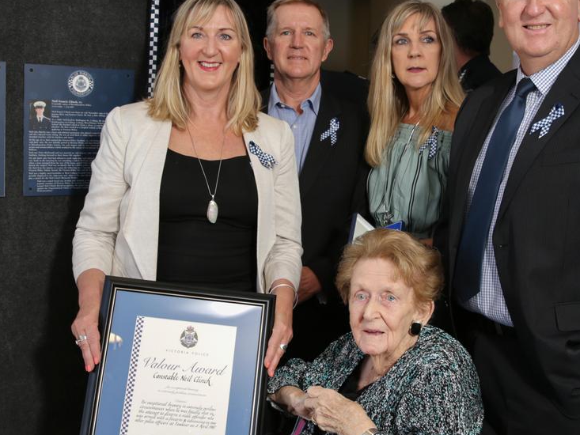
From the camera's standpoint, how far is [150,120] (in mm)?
2325

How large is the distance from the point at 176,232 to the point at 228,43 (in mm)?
620

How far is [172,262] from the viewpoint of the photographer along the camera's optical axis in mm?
2289

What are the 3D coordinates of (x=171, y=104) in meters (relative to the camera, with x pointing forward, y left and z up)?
(2.36, 0.37, 0.36)

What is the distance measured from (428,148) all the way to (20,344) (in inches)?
72.1

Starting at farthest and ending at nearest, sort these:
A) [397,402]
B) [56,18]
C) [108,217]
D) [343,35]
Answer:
[343,35] > [56,18] > [108,217] > [397,402]

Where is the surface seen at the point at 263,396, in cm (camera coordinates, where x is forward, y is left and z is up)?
(199, 7, -48)

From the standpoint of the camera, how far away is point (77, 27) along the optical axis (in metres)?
2.98

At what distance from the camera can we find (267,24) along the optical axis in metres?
2.98

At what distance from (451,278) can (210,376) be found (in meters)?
0.73

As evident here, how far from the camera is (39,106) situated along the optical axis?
295 centimetres

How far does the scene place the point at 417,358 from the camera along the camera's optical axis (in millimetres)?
1810

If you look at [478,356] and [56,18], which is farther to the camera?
[56,18]

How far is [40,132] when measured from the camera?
2.96 m

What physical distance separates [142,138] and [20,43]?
96 cm

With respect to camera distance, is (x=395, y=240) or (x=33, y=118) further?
(x=33, y=118)

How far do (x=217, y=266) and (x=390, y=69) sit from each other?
973 mm

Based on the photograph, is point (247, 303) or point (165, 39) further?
point (165, 39)

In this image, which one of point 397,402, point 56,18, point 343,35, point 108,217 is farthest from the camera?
point 343,35

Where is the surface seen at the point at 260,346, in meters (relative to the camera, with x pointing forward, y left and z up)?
(2.00, 0.08, -0.35)

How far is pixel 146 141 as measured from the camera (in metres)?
2.28

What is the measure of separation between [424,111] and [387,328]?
1.04 metres

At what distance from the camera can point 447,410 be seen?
1.69m
